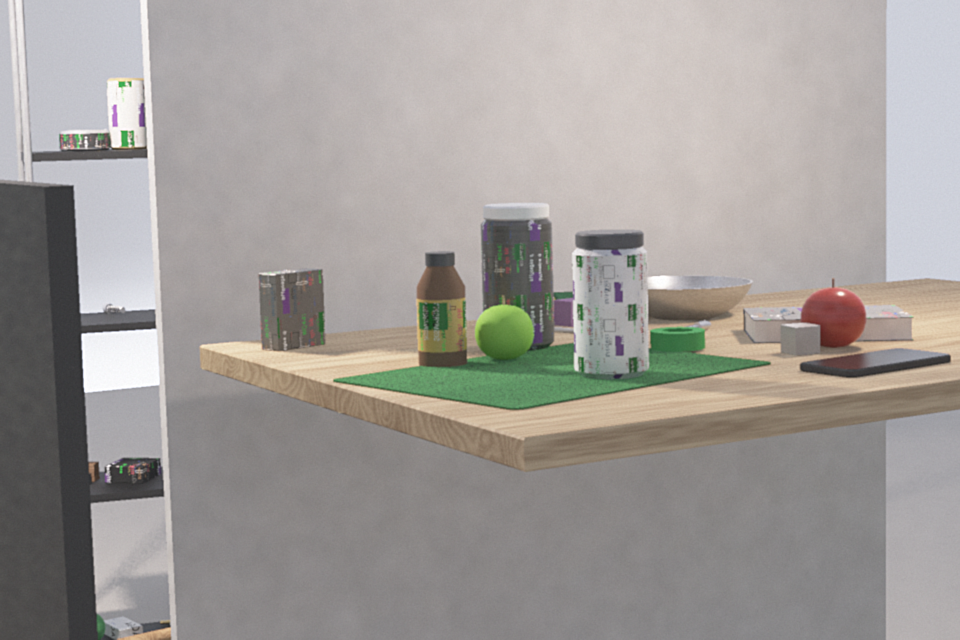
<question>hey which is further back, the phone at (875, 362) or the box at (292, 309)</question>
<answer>the box</answer>
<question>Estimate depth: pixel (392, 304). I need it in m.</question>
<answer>approximately 2.2 meters</answer>
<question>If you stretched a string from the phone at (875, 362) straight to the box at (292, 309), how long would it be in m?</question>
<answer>approximately 0.6 meters</answer>
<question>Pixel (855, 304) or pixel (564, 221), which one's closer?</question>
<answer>pixel (855, 304)</answer>
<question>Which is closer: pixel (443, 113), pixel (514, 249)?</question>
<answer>pixel (514, 249)</answer>
